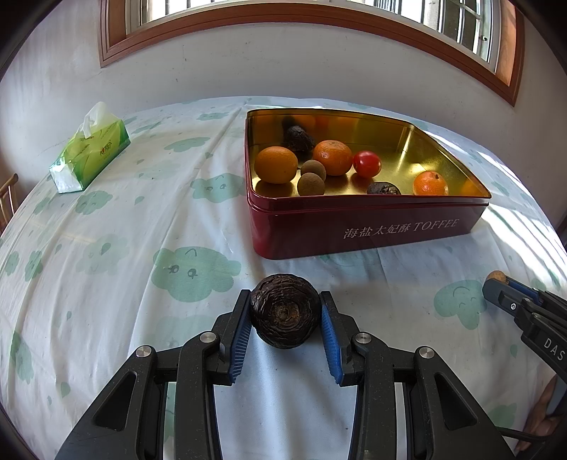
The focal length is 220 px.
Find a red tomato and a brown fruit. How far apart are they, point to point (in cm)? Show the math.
Red tomato: at (367, 163), depth ~ 20.2 cm
Brown fruit: at (310, 184), depth ~ 17.4 cm
Offset across the image ~ 7.1 cm
Depth offset = 20.2 - 17.4 = 2.8 cm
Distance = sqrt(offset across the image**2 + depth offset**2) = sqrt(7.1**2 + 2.8**2) = 7.6 cm
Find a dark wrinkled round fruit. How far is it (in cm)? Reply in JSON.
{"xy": [286, 304], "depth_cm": 10.2}
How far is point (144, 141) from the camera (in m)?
0.288
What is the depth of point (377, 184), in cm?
18.0
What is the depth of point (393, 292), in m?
0.134
